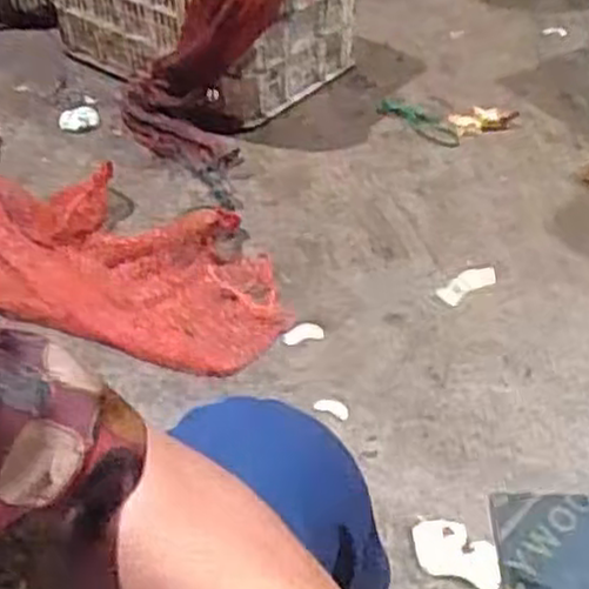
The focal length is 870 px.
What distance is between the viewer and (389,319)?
1122 millimetres

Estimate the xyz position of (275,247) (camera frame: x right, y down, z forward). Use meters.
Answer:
(-0.027, -0.067, 1.243)

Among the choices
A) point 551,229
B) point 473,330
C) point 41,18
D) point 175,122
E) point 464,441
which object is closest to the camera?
point 464,441

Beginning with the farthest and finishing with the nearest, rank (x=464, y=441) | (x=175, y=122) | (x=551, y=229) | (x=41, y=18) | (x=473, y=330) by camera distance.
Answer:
1. (x=41, y=18)
2. (x=175, y=122)
3. (x=551, y=229)
4. (x=473, y=330)
5. (x=464, y=441)

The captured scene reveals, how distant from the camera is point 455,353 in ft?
3.55

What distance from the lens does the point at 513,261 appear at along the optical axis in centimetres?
118.3

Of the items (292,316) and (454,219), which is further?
(454,219)

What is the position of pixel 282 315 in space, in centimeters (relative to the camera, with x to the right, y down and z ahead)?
(-1.5, 2.7, 112.2)

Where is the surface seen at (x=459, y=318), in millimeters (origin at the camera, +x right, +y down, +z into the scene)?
(213, 30, 1123)

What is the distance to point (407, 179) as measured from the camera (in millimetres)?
1296

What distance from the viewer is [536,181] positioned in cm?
129.5

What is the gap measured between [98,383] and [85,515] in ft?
0.16

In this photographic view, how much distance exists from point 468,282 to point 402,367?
168 millimetres

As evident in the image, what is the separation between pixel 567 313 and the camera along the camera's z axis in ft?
3.68

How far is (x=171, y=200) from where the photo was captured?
4.537 ft

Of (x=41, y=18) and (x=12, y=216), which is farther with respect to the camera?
(x=41, y=18)

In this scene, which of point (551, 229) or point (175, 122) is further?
point (175, 122)

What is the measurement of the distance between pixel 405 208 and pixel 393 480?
17.63 inches

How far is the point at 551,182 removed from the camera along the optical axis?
128.8 centimetres

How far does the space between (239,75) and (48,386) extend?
1.16 metres

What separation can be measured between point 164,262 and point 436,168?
47.9cm

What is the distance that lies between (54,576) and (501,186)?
109.2cm

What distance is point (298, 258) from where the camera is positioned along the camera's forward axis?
48.73 inches
